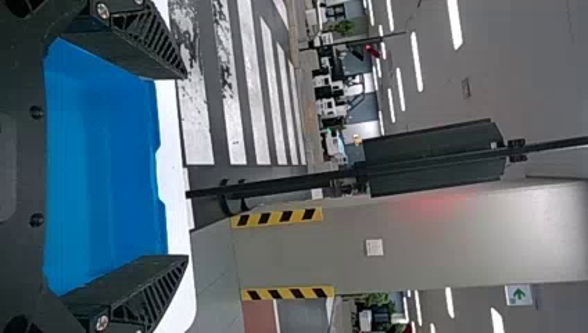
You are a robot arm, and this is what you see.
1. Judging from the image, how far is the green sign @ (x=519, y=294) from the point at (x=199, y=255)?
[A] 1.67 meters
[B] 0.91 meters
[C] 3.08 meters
C
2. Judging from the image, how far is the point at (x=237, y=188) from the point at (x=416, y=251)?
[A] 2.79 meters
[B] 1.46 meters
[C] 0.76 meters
B
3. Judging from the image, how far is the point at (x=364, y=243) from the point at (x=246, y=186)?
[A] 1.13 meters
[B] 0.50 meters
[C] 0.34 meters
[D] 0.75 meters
A
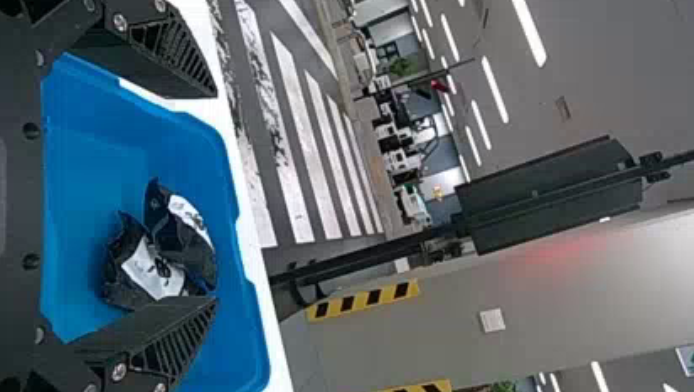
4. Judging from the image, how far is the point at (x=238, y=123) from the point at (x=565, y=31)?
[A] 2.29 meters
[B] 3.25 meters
B
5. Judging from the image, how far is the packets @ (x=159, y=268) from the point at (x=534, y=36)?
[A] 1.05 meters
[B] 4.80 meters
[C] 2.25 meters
B
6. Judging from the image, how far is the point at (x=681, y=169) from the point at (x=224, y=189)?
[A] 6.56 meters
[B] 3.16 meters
B
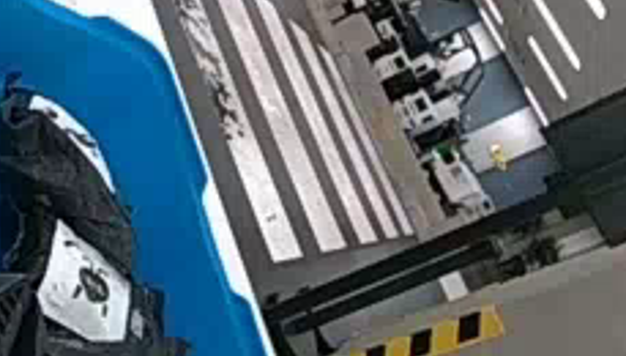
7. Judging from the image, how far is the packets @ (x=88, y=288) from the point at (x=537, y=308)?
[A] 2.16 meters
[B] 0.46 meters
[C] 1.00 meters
A
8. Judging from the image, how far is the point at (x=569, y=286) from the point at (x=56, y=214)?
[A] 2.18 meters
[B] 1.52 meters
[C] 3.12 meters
A
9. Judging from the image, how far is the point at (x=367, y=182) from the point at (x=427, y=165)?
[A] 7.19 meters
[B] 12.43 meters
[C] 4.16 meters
C
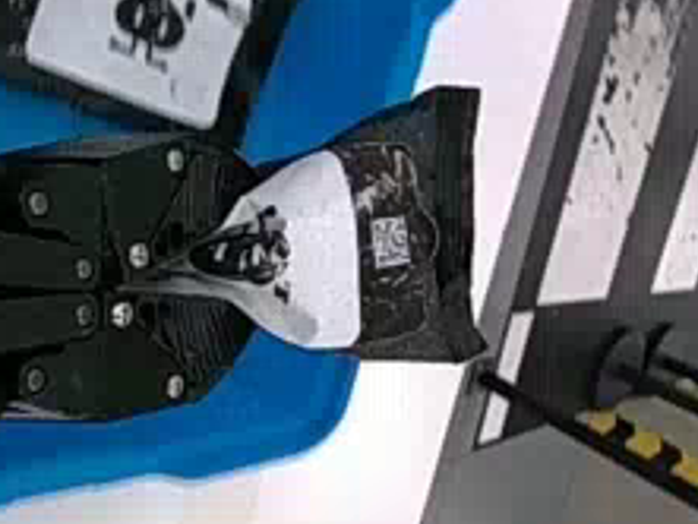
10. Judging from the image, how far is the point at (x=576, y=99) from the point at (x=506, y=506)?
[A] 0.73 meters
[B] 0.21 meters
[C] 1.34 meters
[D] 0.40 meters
C
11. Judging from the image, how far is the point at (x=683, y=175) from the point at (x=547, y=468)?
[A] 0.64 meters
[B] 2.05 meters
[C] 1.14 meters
C
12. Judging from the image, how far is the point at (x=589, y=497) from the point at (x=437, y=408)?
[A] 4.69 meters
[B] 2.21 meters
B
